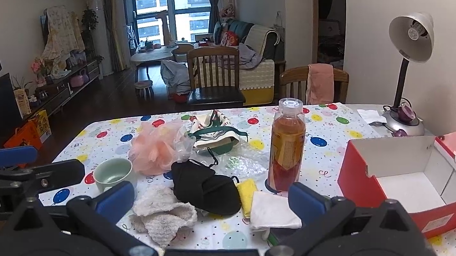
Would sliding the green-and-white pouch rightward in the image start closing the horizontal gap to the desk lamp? yes
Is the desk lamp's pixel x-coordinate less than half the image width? no
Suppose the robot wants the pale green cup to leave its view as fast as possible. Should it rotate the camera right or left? right
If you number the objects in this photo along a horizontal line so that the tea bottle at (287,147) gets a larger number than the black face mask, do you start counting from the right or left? left
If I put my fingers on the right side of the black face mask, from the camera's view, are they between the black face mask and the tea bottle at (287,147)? yes
